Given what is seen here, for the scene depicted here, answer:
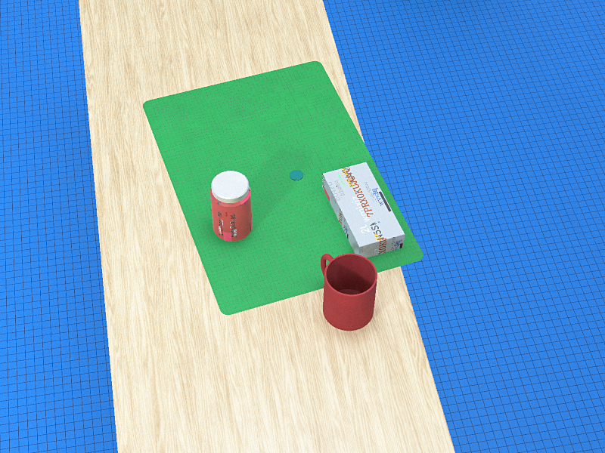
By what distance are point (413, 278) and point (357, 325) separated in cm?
89.5

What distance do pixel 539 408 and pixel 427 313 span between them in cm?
35.3

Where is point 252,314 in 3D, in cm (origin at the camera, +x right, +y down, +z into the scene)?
(-8.6, 15.3, 196.3)

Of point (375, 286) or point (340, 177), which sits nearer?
point (375, 286)

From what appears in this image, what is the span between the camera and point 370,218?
6.720 ft

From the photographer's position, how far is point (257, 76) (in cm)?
233.4

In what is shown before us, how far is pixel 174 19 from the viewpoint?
8.016 feet

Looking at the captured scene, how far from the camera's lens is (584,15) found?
344.0cm

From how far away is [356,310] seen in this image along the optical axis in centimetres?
189.8

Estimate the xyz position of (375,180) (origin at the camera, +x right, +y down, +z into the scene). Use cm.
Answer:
(13.6, -8.6, 210.6)

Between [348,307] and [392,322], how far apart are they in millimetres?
107

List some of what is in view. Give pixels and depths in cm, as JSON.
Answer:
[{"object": "jar", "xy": [231, 206], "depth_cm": 197.9}, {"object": "box", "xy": [363, 211], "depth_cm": 205.9}]

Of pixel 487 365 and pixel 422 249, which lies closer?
pixel 487 365

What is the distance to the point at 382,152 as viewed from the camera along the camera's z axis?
10.089 ft

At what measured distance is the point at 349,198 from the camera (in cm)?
207.8

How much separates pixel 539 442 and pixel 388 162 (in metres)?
0.889

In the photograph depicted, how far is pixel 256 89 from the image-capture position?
90.97 inches

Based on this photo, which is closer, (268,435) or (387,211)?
(268,435)
